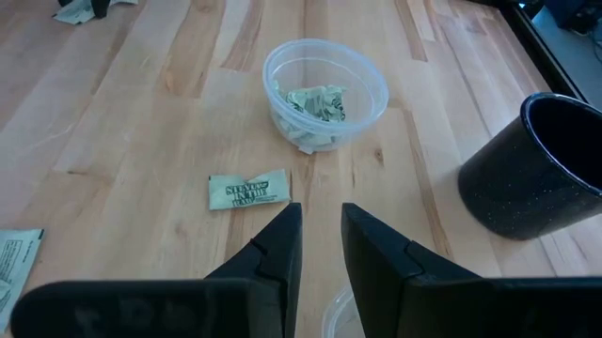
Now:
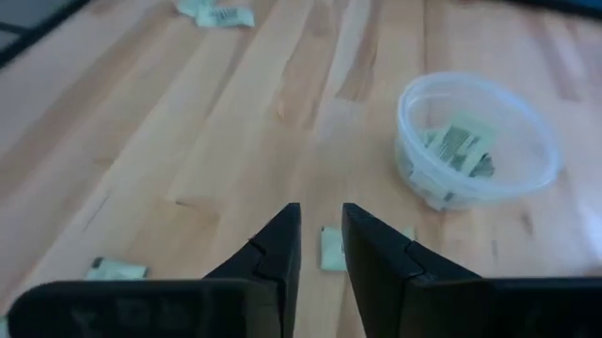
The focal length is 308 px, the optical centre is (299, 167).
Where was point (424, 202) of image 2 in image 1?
[297, 148]
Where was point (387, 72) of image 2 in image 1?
[269, 43]
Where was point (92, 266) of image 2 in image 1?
out of view
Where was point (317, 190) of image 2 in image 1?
[205, 148]
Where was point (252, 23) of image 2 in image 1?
[136, 1]
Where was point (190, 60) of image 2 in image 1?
[71, 39]
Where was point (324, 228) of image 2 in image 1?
[210, 177]
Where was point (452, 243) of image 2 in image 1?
[320, 178]
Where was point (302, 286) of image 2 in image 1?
[193, 226]
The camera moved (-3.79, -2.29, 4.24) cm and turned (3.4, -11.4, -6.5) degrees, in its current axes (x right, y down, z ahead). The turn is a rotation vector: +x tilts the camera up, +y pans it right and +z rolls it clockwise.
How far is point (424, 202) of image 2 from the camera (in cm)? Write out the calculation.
Same point in image 1: (297, 148)
Lens distortion: small
Corrected for the turn = (297, 148) rotated by (-3.4, 11.4, 6.5) degrees = (360, 170)
Disparity in x = 360 − 424 = -64 px
Pixels from centre = 360 − 299 = 61 px
Depth = (focal length × move right − pixels from centre × move ahead) ÷ disparity = (308 × (-3.79) − 61 × 4.24) ÷ (-64) = (-1167.32 − 258.64) ÷ (-64) = -1425.96 ÷ (-64) = 22.3 cm
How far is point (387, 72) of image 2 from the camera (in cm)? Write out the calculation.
Same point in image 1: (269, 43)
Lens distortion: small
Corrected for the turn = (269, 43) rotated by (-3.4, 11.4, 6.5) degrees = (343, 64)
Disparity in x = 343 − 387 = -44 px
Pixels from centre = 343 − 299 = 44 px
Depth = (focal length × move right − pixels from centre × move ahead) ÷ disparity = (308 × (-3.79) − 44 × 4.24) ÷ (-44) = (-1167.32 − 186.56) ÷ (-44) = -1353.88 ÷ (-44) = 30.8 cm
